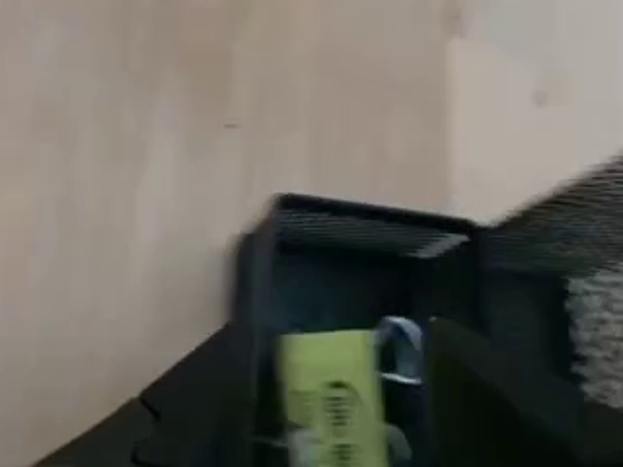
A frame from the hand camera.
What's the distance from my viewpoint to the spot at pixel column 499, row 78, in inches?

8.7 in

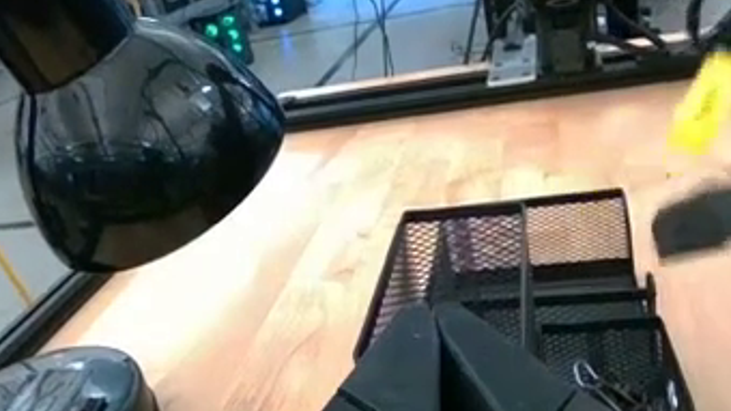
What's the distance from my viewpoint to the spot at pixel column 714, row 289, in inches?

14.7 in

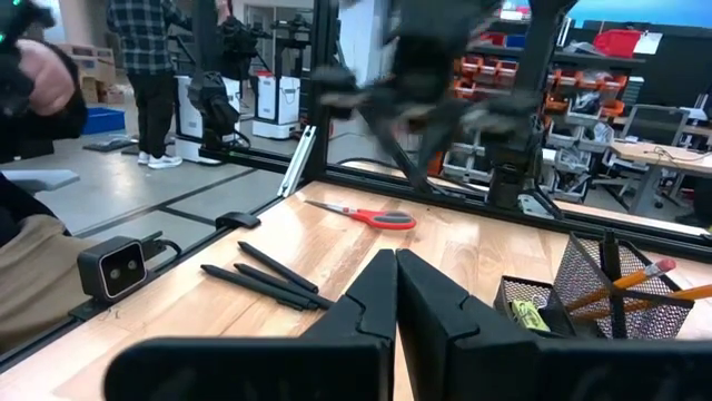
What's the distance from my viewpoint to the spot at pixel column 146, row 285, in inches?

14.2 in

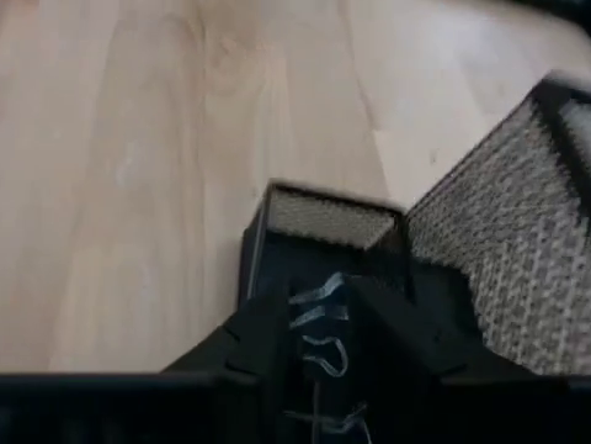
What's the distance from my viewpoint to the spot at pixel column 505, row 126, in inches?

4.1 in

